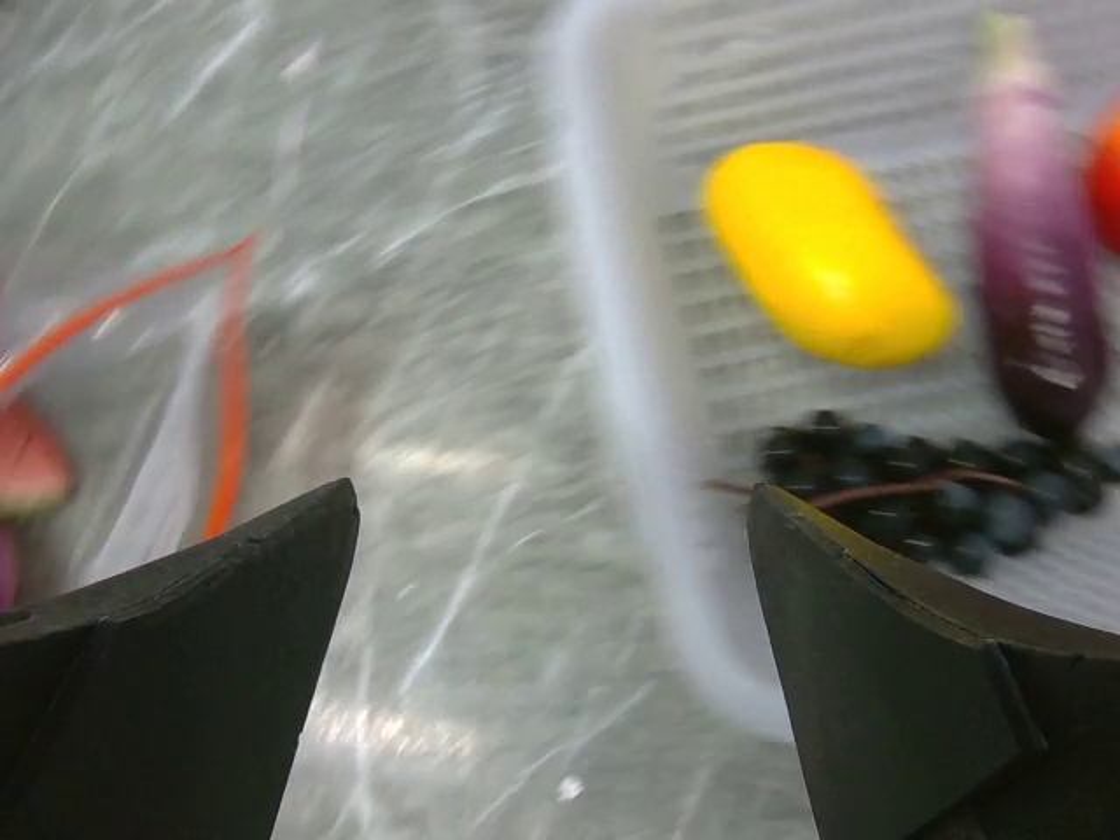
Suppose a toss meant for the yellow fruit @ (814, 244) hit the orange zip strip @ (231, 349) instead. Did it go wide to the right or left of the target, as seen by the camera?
Left.
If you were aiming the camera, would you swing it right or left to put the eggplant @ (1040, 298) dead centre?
Right.
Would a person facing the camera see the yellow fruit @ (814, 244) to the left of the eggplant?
No.
